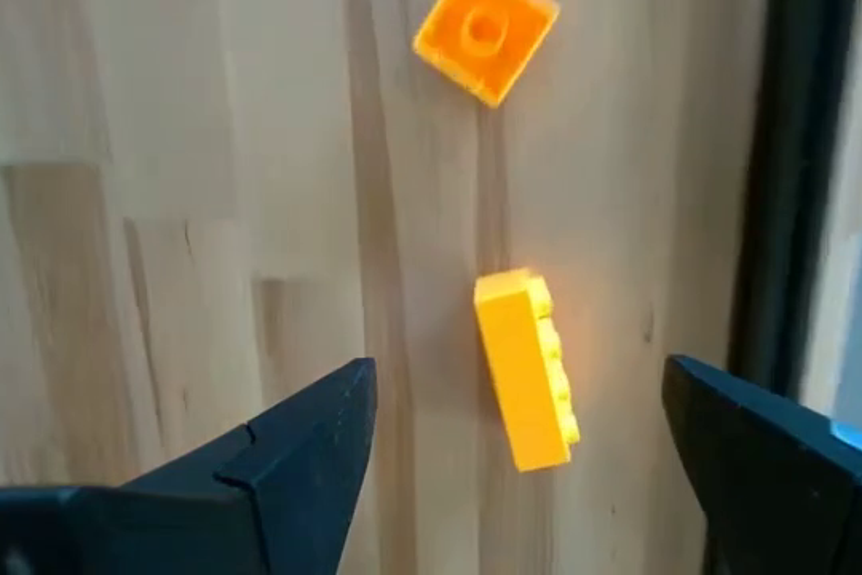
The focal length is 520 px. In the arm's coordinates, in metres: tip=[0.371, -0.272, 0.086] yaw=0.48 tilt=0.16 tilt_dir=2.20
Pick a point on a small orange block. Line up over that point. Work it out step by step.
Small orange block: pixel (486, 39)
Going straight down, the gripper lands at: (513, 313)
Offset right in the picture ≈ -0.009 m
Offset up in the picture ≈ 0.082 m
Picture right, in the arm's axes = (cos(yaw), sin(yaw)) = (cos(0.48), sin(0.48)) = (0.887, 0.462)
Picture up, in the arm's axes = (-sin(yaw), cos(yaw)) = (-0.462, 0.887)
Move = offset right × picture right + offset up × picture up = -0.009 × (0.887, 0.462) + 0.082 × (-0.462, 0.887) = (-0.046, 0.069) m
New position = tip + move = (0.371, -0.272) + (-0.046, 0.069) = (0.325, -0.203) m
Distance to move = √((-0.046)² + 0.069²) = 0.083 m
Lined up already (within 0.02 m)? 0.083 ≥ 0.02, so no
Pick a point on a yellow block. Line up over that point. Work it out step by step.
Yellow block: pixel (525, 371)
Going straight down, the gripper lands at: (513, 313)
Offset right in the picture ≈ 0.005 m
Offset up in the picture ≈ -0.019 m
Picture right, in the arm's axes = (cos(yaw), sin(yaw)) = (cos(0.48), sin(0.48)) = (0.887, 0.462)
Picture up, in the arm's axes = (-sin(yaw), cos(yaw)) = (-0.462, 0.887)
Move = offset right × picture right + offset up × picture up = 0.005 × (0.887, 0.462) + (-0.019) × (-0.462, 0.887) = (0.013, -0.015) m
New position = tip + move = (0.371, -0.272) + (0.013, -0.015) = (0.384, -0.287) m
Distance to move = √(0.013² + (-0.015)²) = 0.01985 m
Lined up already (within 0.02 m)? 0.01985 < 0.02, so yes
